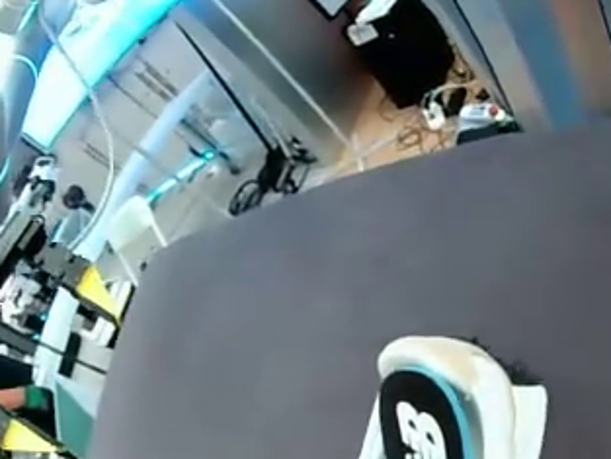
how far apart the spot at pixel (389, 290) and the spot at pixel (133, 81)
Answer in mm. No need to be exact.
3867 mm
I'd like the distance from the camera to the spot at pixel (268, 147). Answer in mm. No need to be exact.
2707 mm
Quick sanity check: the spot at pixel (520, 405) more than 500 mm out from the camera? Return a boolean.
False
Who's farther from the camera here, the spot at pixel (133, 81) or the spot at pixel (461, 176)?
The spot at pixel (133, 81)
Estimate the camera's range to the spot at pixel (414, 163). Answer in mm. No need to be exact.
487 mm
